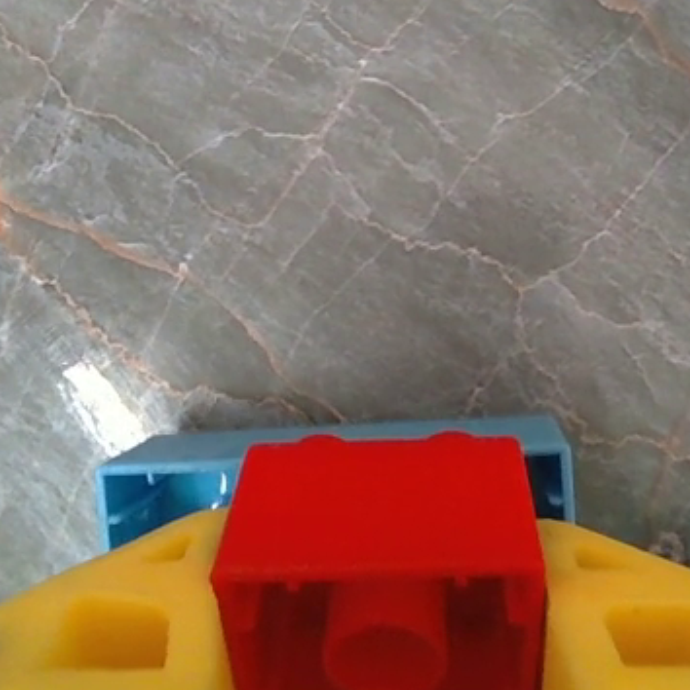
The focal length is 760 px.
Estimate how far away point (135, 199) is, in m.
0.13
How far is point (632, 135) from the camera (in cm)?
11.9
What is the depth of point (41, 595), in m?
0.07
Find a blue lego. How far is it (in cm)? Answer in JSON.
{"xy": [184, 449], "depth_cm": 11.3}
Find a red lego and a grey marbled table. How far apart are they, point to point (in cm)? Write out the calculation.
Red lego: pixel (379, 562), depth ≈ 6.9 cm
Grey marbled table: pixel (349, 104), depth ≈ 12.3 cm
Difference across the image ≈ 5.4 cm
Depth difference = 12.3 - 6.9 = 5.4 cm
Total distance = √(difference across the image² + depth difference²) = √(5.4² + 5.4²) = 7.6 cm
